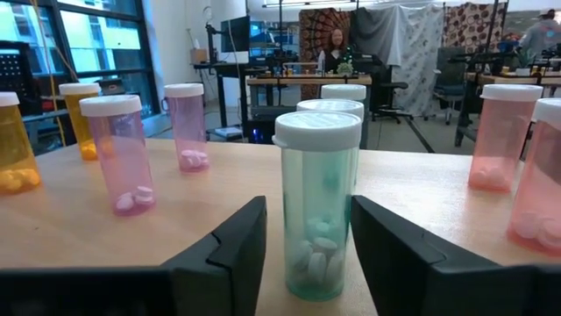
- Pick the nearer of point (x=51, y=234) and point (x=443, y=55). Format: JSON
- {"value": "point (x=51, y=234)"}
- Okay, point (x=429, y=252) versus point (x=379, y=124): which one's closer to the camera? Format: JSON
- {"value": "point (x=429, y=252)"}
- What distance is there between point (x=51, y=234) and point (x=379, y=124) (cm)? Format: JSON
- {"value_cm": 444}
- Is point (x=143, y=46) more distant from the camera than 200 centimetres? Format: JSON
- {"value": true}
